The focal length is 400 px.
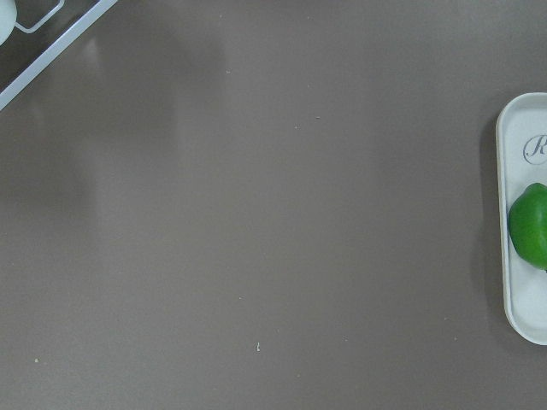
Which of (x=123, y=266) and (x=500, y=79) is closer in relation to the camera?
(x=123, y=266)

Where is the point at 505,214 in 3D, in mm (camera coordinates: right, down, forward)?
(199, 6, 342)

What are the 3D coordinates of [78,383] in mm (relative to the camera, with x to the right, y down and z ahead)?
(-163, 146, 329)

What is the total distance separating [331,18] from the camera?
35.8 cm

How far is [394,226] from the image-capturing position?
1.145 ft

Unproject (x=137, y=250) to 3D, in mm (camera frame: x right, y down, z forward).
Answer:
(-116, 37, 338)

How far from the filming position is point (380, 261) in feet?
1.137

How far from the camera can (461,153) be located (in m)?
0.356

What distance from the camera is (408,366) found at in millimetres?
342

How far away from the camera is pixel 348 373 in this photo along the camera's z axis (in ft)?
1.113

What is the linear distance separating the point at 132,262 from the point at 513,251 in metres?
0.329

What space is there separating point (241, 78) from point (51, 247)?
0.218 meters

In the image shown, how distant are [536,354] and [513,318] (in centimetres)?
4.5

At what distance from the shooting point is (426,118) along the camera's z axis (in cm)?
35.6

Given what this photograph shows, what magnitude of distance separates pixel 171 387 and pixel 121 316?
7.2 centimetres

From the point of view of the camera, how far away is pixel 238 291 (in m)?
0.340

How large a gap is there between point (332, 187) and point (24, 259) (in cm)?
26.8

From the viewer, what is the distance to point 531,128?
0.358 meters

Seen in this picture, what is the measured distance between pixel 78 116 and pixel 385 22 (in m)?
0.285

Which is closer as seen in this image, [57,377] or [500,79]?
[57,377]

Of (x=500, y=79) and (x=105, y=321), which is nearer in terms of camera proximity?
(x=105, y=321)
